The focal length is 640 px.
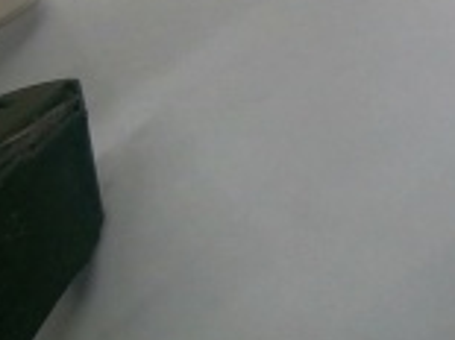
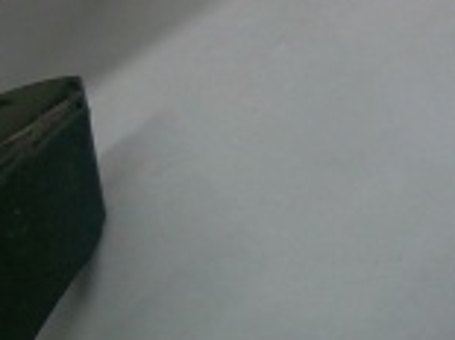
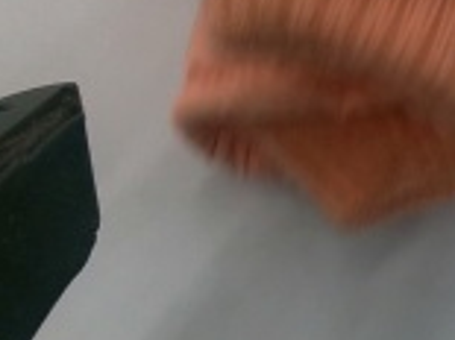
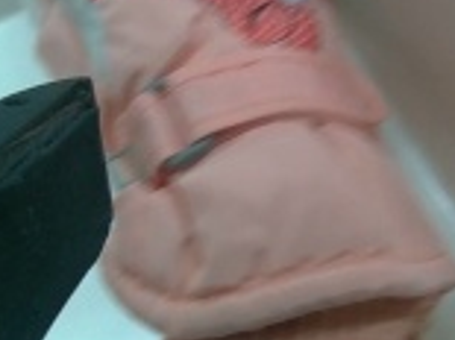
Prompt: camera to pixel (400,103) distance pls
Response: ~24.7 cm

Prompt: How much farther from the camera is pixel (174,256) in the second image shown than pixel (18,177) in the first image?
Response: 2.2 cm

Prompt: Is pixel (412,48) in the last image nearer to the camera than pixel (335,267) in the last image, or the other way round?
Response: Pixel (335,267) in the last image

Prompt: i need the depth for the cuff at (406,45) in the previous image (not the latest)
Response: ~9.5 cm

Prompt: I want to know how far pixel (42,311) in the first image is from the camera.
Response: ~7.9 cm

